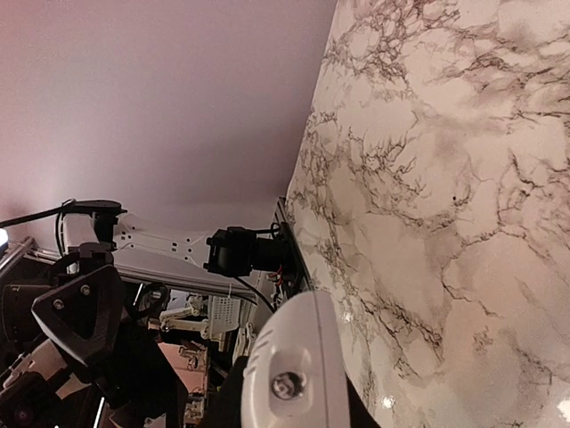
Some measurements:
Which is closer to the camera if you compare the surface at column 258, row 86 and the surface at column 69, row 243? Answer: The surface at column 69, row 243
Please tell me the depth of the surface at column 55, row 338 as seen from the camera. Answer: 13.3 cm
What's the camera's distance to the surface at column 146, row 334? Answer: 19.9 cm
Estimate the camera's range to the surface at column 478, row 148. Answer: 17.4 cm
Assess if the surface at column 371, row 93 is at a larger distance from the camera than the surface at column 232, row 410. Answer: Yes
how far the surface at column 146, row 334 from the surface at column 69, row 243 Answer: 25.3 cm
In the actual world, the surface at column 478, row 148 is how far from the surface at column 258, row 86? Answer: 55.8 cm
